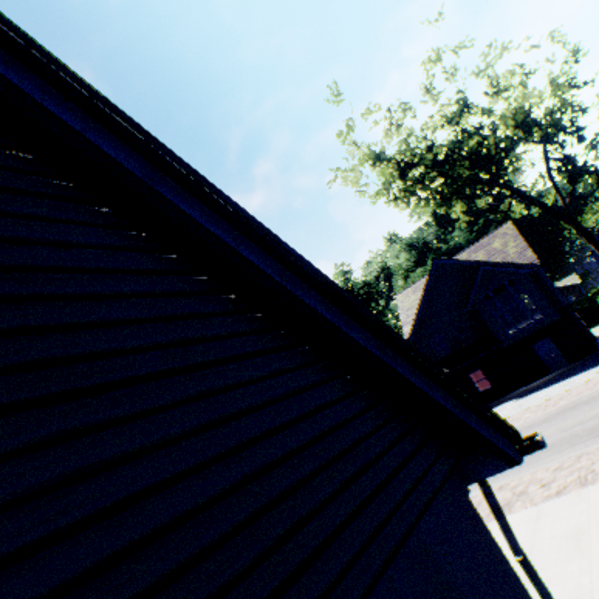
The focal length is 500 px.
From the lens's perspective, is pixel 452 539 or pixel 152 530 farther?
pixel 452 539

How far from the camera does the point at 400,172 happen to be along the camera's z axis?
30.0 metres

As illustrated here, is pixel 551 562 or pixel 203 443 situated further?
pixel 551 562

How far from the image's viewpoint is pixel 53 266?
2.25 m

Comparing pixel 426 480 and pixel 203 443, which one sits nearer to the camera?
pixel 203 443

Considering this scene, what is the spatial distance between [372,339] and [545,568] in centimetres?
935

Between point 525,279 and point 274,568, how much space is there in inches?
1493

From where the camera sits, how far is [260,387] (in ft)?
9.90

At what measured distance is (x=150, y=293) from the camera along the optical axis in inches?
107

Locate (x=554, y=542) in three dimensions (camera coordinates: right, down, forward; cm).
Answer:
(533, 517, 1134)

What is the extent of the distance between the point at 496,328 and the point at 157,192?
3812 centimetres

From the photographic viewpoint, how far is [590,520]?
37.8ft

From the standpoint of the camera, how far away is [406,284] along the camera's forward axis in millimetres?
72499

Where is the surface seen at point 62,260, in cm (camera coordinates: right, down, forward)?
(-118, -19, 232)

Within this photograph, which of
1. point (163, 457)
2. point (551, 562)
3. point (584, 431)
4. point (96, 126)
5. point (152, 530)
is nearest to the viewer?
point (152, 530)

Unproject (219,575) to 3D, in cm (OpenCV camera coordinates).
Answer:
(-34, 114, 203)

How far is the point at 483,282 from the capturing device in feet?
125

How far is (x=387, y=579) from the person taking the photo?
292cm

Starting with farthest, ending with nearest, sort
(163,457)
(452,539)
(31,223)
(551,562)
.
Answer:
(551,562), (452,539), (31,223), (163,457)

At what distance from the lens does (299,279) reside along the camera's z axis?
3.34 metres

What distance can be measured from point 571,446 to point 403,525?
654 inches

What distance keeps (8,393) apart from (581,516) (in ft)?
43.7

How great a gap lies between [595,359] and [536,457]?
17607 millimetres
